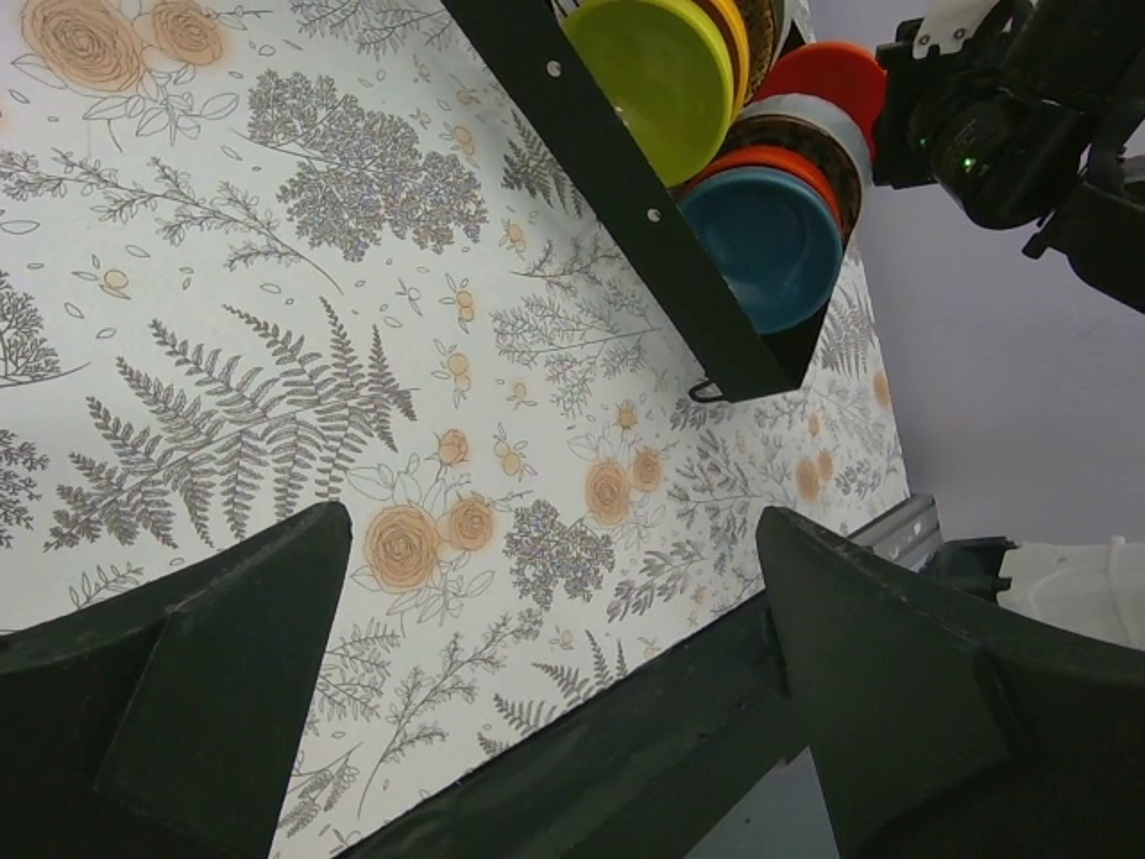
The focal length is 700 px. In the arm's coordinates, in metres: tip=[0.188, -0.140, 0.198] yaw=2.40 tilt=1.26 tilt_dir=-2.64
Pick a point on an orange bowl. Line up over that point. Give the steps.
Orange bowl: at (754, 156)
Going straight down, the gripper lands at: (229, 560)
Gap right in the picture ≈ 0.245 m
Gap up in the picture ≈ 0.253 m
Picture right, in the arm's axes = (cos(yaw), sin(yaw)) = (cos(2.40), sin(2.40)) = (-0.737, 0.675)
Picture up, in the arm's axes = (-sin(yaw), cos(yaw)) = (-0.675, -0.737)
Move = gap right × picture right + gap up × picture up = 0.245 × (-0.737, 0.675) + 0.253 × (-0.675, -0.737) = (-0.351, -0.021) m
New position = tip + move = (0.188, -0.140) + (-0.351, -0.021) = (-0.163, -0.161) m
Length of the move = √((-0.351)² + (-0.021)²) = 0.352 m
Lined up before moving (within 0.02 m)? 0.352 ≥ 0.02, so no
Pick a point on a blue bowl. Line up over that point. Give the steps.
Blue bowl: at (770, 231)
Going straight down, the gripper lands at: (229, 560)
Gap right in the picture ≈ 0.276 m
Gap up in the picture ≈ 0.218 m
Picture right, in the arm's axes = (cos(yaw), sin(yaw)) = (cos(2.40), sin(2.40)) = (-0.737, 0.675)
Picture up, in the arm's axes = (-sin(yaw), cos(yaw)) = (-0.675, -0.737)
Move = gap right × picture right + gap up × picture up = 0.276 × (-0.737, 0.675) + 0.218 × (-0.675, -0.737) = (-0.351, 0.026) m
New position = tip + move = (0.188, -0.140) + (-0.351, 0.026) = (-0.163, -0.114) m
Length of the move = √((-0.351)² + 0.026²) = 0.352 m
Lined up before moving (within 0.02 m)? 0.352 ≥ 0.02, so no
